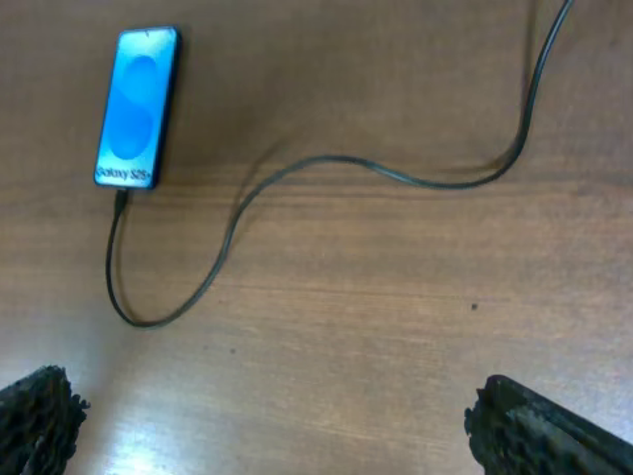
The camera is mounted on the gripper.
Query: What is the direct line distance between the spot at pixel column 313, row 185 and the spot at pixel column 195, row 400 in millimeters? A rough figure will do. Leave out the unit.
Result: 210
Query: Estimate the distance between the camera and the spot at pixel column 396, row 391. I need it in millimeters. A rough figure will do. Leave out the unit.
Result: 318
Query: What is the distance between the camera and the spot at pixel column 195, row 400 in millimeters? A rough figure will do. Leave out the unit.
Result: 362
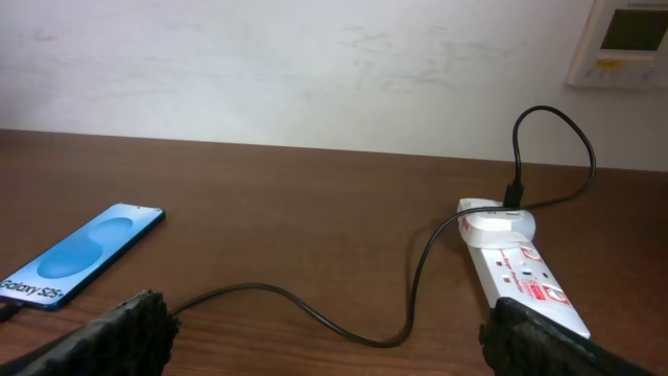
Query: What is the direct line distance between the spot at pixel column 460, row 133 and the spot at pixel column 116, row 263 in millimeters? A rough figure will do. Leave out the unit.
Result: 545
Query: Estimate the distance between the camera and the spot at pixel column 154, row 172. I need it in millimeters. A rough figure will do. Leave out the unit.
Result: 529
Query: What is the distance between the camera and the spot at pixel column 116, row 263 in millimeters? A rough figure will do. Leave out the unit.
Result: 349
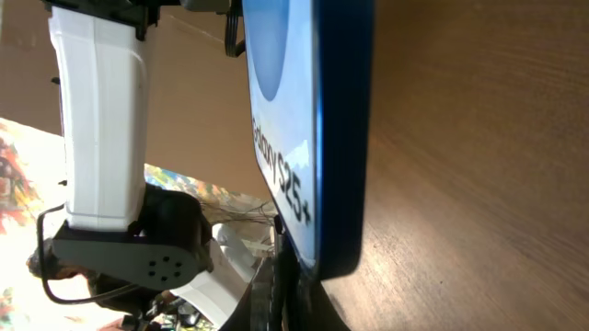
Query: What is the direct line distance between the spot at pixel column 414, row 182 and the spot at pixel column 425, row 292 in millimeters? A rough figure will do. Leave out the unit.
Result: 166
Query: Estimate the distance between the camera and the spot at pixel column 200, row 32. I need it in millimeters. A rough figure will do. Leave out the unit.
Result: 748
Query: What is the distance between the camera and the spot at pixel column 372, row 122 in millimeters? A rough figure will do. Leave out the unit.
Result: 633
